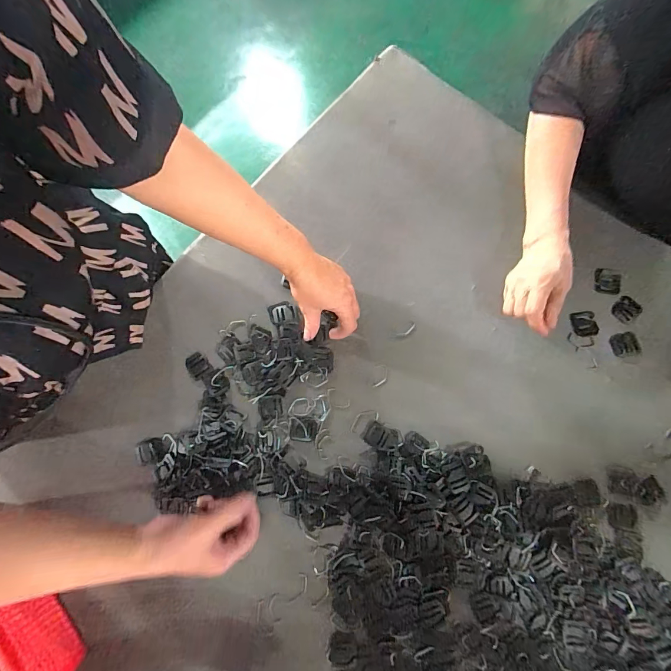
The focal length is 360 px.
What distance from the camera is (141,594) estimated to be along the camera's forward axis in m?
0.467

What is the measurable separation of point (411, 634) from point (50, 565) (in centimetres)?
39.6

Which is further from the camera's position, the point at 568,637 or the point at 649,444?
the point at 649,444

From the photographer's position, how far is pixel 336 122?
59.2cm

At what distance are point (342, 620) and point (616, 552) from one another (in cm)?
35.0

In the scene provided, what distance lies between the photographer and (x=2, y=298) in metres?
0.209

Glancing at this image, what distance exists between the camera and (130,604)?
1.521 feet

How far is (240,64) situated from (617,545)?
5.801ft

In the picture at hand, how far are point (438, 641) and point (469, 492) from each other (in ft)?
0.577

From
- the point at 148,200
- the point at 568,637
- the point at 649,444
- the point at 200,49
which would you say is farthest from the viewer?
the point at 200,49

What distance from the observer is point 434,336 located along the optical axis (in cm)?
51.3

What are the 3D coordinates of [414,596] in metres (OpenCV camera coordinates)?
(0.097, 0.319, 0.447)

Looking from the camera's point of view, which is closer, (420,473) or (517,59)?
(420,473)

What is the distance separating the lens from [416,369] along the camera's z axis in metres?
0.506

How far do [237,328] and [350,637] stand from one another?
1.358 feet

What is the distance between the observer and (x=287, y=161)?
563mm

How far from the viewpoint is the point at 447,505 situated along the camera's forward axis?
0.458 meters

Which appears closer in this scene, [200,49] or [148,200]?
[148,200]

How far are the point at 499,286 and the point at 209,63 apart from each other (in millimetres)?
1452

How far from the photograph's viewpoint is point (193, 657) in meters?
0.452

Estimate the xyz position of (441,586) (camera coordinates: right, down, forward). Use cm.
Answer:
(13.0, 30.9, 44.8)

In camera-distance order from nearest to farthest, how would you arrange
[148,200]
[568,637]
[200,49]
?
[148,200] → [568,637] → [200,49]

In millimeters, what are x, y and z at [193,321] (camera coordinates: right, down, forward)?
(-202, -20, 520)
